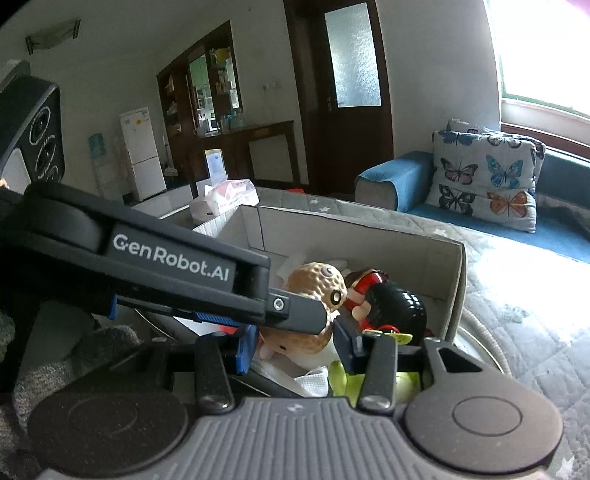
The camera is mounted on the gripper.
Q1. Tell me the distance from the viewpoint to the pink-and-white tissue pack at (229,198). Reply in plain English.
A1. Depth: 1.7 feet.

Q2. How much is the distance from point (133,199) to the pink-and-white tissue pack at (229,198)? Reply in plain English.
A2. Somewhere around 13.7 feet.

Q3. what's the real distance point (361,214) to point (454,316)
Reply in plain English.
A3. It's about 1.1 feet.

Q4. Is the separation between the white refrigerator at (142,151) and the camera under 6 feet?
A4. No.

